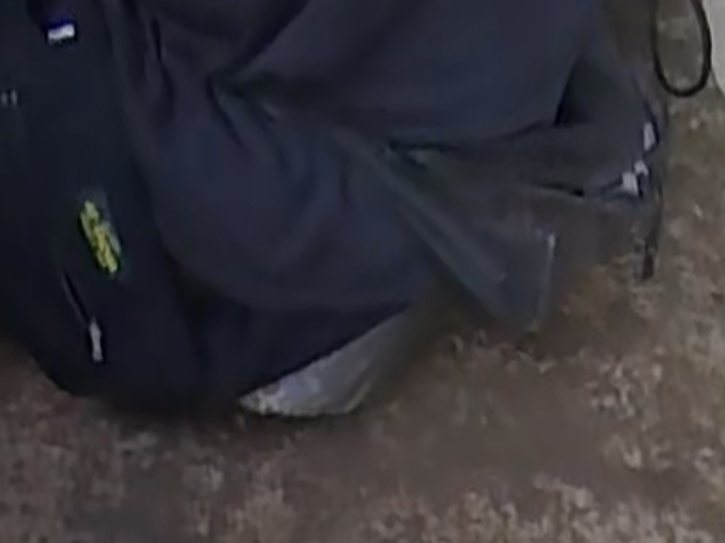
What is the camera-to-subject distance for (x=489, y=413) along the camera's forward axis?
78.9 cm

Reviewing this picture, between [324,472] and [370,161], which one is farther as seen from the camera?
[324,472]

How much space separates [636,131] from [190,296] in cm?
25.9

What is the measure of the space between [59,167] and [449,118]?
0.616 ft

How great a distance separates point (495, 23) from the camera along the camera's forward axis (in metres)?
0.596

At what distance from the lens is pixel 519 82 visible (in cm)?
63.0

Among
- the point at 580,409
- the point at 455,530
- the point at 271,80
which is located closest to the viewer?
the point at 271,80

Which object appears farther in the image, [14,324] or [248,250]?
[14,324]

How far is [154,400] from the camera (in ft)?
2.444

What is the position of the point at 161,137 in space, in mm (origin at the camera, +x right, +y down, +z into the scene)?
(-94, -64, 635)

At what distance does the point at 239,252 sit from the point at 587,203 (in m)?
0.189

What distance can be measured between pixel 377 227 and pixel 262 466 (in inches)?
6.96

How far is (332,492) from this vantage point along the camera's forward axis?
0.740 metres

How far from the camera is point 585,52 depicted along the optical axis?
69.8 cm

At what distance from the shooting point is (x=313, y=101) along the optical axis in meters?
0.621

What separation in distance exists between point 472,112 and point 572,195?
103 mm

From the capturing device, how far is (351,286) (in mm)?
666

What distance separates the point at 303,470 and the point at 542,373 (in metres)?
0.162

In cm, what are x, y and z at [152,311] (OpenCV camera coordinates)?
(-10.4, 2.0, 67.0)

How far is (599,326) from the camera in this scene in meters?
0.839

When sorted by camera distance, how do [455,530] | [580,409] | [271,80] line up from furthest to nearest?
[580,409] → [455,530] → [271,80]

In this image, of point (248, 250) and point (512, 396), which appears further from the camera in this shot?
point (512, 396)

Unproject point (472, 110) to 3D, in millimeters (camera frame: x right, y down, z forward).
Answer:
(51, -76, 610)
